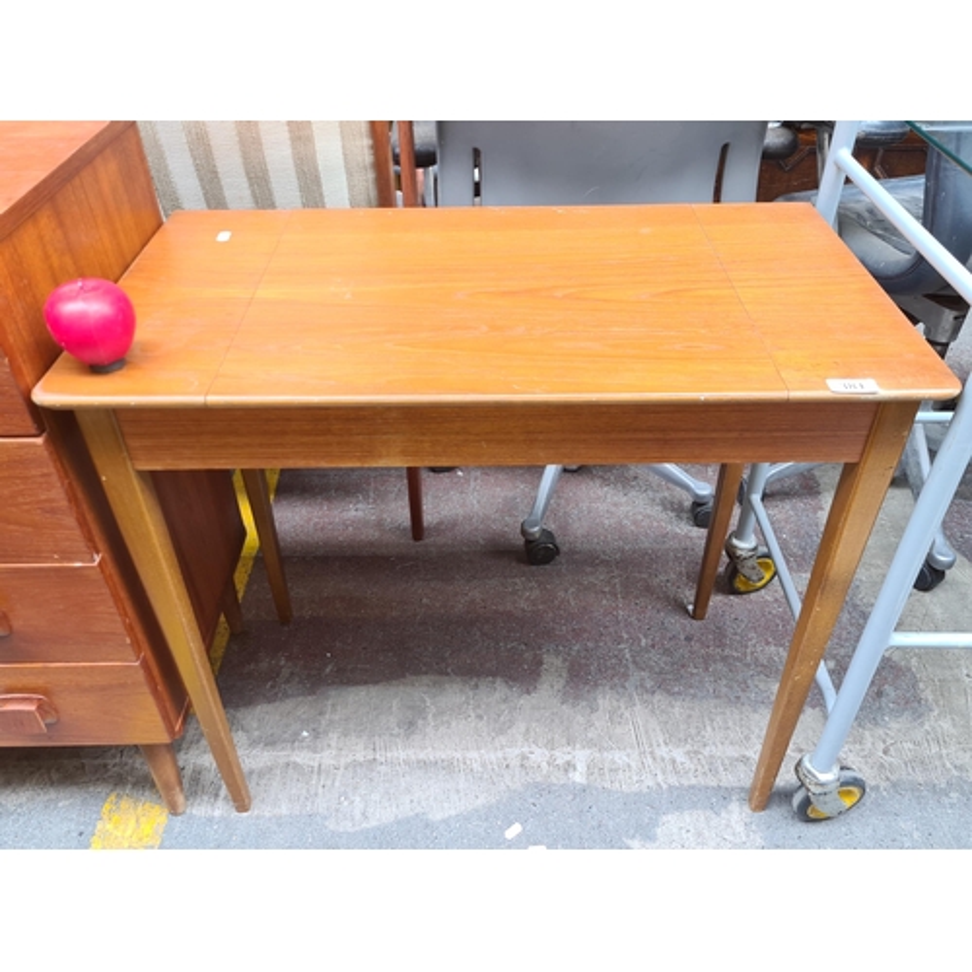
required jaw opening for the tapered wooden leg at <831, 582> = 3.6 centimetres
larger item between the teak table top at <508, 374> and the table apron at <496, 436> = The teak table top
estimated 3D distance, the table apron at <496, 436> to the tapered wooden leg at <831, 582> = 36.7 centimetres
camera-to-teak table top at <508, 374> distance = 103.8 centimetres
